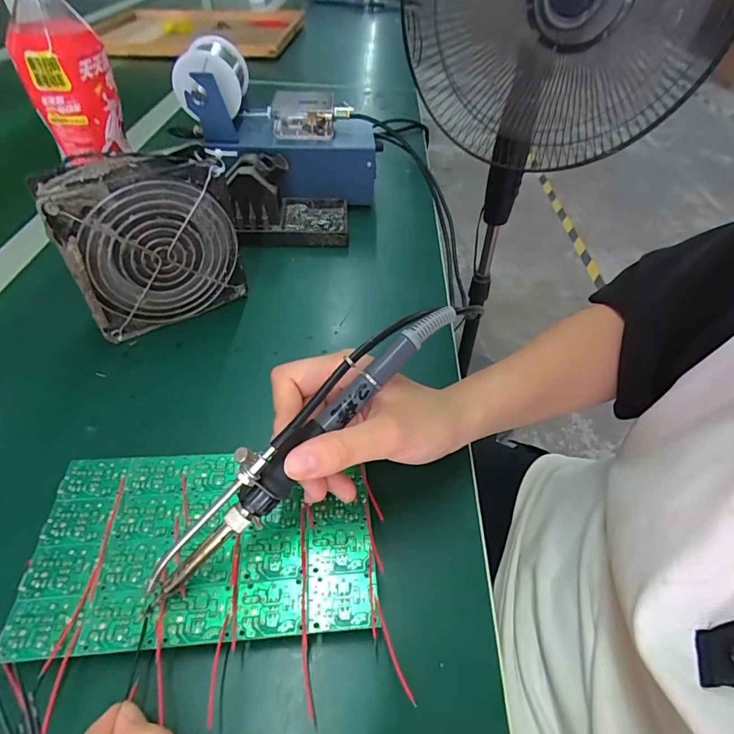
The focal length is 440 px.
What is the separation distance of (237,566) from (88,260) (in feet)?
0.744

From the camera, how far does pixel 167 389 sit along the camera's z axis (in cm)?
32.2

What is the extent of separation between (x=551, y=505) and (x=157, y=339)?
37.5cm

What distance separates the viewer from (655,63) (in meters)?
0.601

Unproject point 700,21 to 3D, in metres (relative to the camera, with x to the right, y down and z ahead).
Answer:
(0.433, -0.449, 0.577)

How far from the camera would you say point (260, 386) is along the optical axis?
336mm

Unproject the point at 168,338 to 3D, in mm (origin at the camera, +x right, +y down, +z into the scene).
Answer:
(-161, -23, 362)

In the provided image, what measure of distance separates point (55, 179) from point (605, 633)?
18.20 inches

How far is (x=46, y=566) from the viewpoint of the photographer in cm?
22.5

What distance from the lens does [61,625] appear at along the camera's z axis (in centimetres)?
20.8

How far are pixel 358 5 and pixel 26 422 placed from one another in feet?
6.203

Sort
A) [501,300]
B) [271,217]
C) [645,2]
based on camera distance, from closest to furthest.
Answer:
[271,217] → [645,2] → [501,300]

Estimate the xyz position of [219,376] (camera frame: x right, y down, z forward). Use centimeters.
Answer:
(-11.3, 0.7, 33.9)

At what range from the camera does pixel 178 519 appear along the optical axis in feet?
0.806

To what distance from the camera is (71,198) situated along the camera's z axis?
27.7cm

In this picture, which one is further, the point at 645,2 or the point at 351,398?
the point at 645,2

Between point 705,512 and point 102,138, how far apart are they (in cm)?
47.9

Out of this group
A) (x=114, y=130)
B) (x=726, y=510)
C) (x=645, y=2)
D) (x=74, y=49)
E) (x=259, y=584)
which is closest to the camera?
(x=726, y=510)

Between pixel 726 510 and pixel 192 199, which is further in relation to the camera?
pixel 192 199

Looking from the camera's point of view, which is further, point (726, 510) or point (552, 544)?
point (552, 544)

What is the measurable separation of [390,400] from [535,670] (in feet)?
0.811

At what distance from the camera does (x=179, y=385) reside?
326mm

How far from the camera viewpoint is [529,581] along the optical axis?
363mm
